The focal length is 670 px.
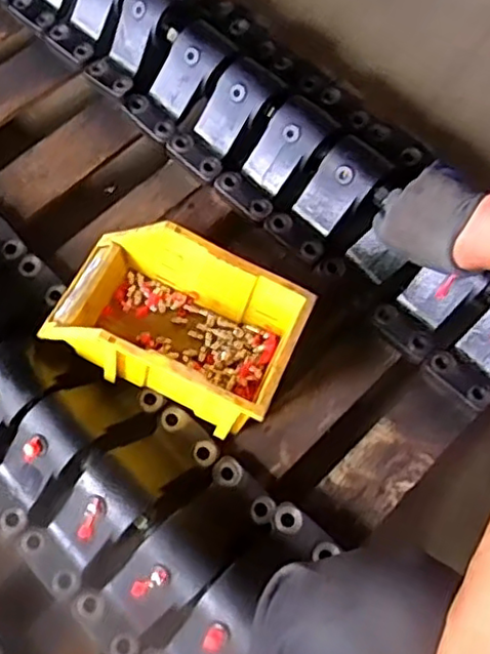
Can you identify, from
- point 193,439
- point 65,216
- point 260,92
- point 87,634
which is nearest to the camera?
point 87,634

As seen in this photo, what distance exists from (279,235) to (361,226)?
3.80 inches

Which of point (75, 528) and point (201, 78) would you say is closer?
point (75, 528)

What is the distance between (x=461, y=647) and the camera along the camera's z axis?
31.5 centimetres

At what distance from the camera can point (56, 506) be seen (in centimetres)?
65.3

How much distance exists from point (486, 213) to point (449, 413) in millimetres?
246

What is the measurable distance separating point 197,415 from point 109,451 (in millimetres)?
114

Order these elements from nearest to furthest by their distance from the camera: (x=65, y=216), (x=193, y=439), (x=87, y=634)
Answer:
(x=87, y=634), (x=193, y=439), (x=65, y=216)

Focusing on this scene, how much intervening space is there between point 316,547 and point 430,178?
0.38m

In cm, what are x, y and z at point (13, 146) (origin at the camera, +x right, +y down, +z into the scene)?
(-32.3, -25.2, 90.8)

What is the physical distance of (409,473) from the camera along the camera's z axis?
748 millimetres

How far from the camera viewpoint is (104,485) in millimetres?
637

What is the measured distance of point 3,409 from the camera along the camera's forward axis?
0.66m

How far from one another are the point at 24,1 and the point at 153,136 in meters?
0.30

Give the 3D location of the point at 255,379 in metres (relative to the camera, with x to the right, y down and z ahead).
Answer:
(0.010, 0.058, 0.740)

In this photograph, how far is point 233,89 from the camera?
0.81 meters

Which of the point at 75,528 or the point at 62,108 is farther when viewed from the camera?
the point at 62,108

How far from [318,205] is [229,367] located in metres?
0.23

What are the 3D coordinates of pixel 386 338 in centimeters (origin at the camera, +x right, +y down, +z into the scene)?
(16.2, 1.3, 80.0)

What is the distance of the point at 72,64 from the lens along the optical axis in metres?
0.90

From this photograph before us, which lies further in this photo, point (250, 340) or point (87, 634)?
point (250, 340)

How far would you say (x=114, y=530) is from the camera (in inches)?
24.96

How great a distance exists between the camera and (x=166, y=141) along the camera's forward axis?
34.08 inches
